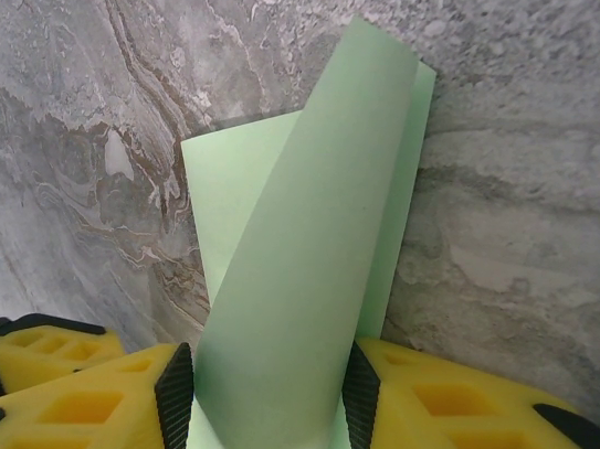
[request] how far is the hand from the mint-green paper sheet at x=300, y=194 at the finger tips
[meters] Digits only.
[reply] 0.040
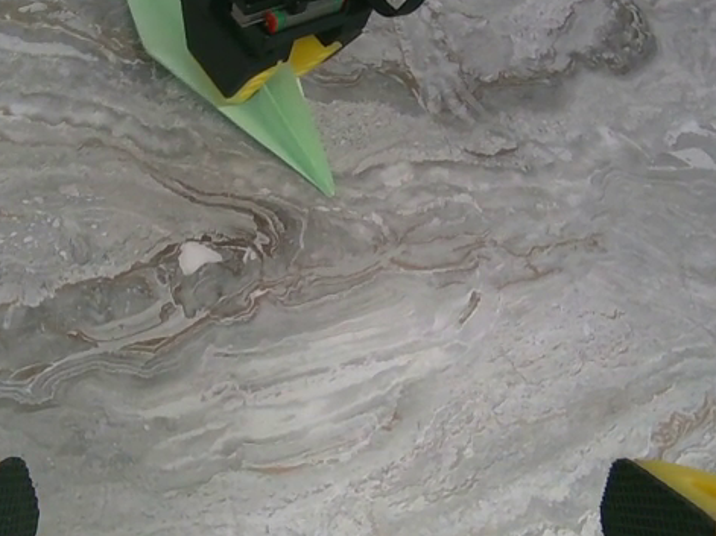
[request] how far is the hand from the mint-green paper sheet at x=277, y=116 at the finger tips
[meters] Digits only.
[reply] 0.282
